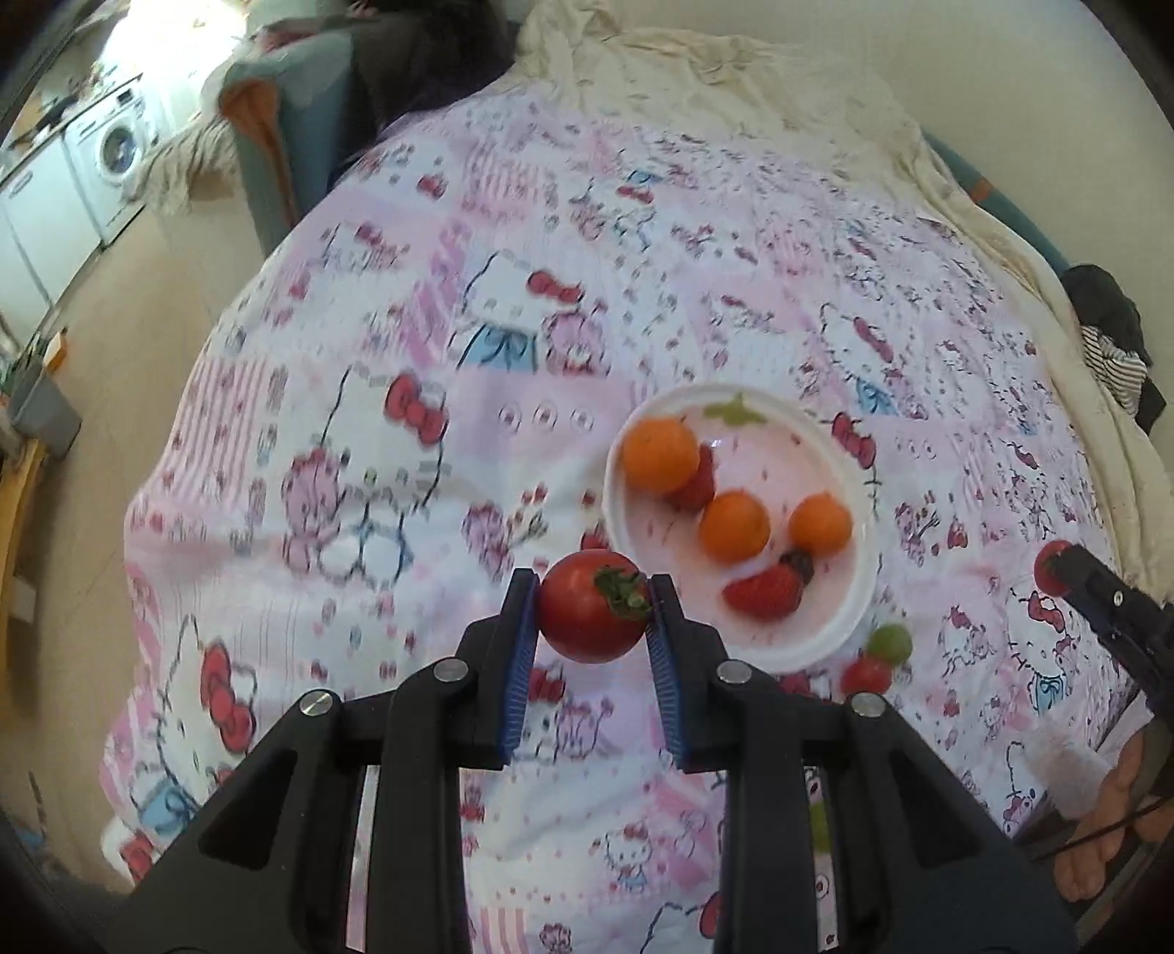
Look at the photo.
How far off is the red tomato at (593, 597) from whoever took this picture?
102 mm
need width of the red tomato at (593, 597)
28 mm
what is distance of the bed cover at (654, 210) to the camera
431 mm
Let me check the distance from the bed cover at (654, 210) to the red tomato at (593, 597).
460 mm
